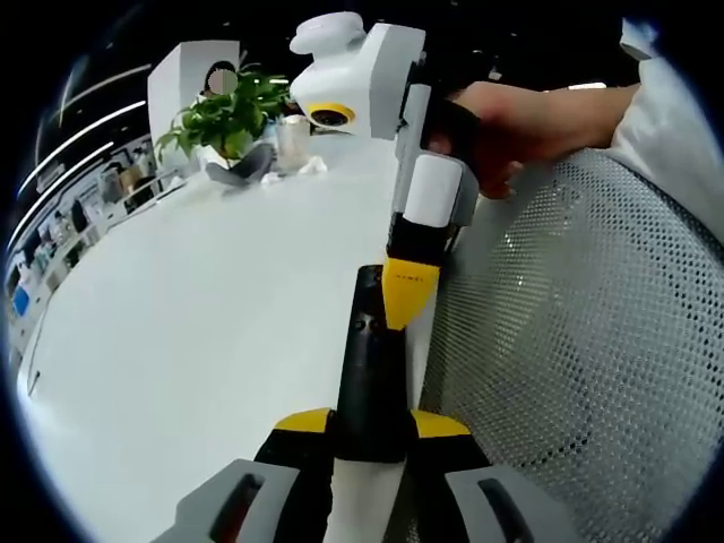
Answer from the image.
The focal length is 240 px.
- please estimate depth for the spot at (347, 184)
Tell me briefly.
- Somewhere near 41 cm.
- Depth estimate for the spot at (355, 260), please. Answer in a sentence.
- The spot at (355, 260) sits about 24 cm away.
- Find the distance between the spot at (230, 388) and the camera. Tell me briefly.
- 13 cm.
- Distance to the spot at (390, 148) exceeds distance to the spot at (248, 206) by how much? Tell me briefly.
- Something like 34 cm.
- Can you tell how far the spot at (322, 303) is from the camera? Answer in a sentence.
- The spot at (322, 303) sits about 19 cm away.
